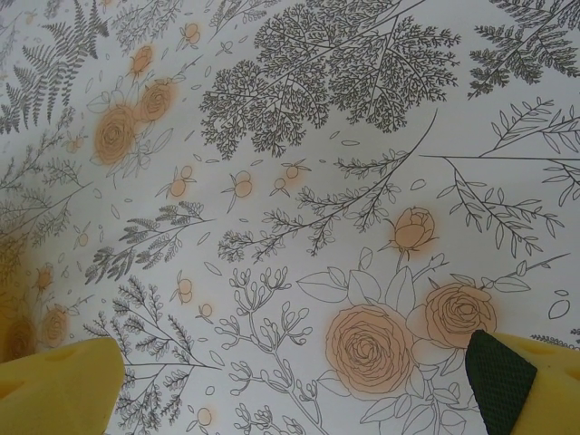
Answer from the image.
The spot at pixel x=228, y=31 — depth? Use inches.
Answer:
9 in
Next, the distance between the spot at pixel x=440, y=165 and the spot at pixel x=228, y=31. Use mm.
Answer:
155 mm
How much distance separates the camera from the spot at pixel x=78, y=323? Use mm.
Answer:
237 mm
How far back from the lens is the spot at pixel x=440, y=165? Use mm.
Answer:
155 mm
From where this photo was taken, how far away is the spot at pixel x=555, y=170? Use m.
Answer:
0.14 m
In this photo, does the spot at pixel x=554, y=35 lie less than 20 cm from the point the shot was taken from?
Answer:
Yes
